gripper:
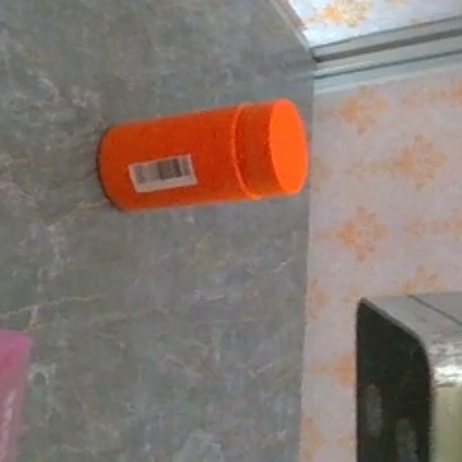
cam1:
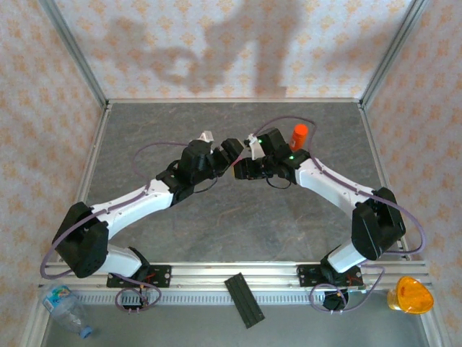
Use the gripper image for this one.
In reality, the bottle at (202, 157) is 5.0 cm wide.
